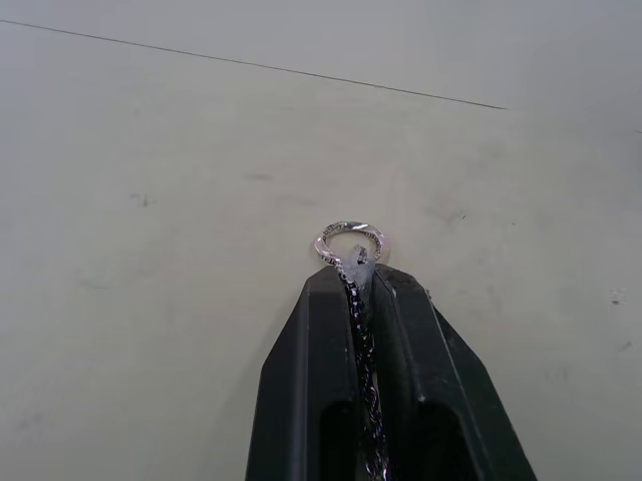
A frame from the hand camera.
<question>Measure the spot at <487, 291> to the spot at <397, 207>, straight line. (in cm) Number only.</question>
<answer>3.6</answer>
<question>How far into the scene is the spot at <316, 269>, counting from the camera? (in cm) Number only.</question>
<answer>10.7</answer>
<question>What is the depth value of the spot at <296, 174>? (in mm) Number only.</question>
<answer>133</answer>
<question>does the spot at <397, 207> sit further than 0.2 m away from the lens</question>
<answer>No.</answer>
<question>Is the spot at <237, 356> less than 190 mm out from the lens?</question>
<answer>Yes.</answer>
